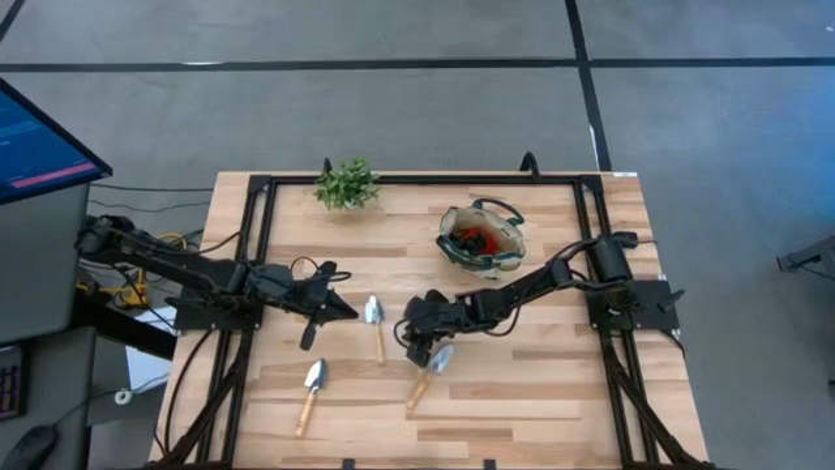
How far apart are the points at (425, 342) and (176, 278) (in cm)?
53.4
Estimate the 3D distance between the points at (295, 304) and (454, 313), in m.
0.315
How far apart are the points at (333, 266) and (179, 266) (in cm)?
28.5
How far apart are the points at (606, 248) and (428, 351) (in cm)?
42.5
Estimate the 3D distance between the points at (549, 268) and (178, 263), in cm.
66.8
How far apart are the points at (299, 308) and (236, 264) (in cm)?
14.8
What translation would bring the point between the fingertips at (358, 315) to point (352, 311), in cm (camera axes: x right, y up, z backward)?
-1.0, 1.0, 0.8
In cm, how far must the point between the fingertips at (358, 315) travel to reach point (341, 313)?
4.1
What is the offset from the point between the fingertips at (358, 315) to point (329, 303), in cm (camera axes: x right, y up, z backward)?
-5.8, 2.7, 1.1
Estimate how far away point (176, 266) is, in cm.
76.0
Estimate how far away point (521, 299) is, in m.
0.760
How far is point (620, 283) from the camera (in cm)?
69.5
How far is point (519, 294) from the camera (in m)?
0.759
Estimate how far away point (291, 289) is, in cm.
82.5
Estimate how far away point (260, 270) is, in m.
0.747
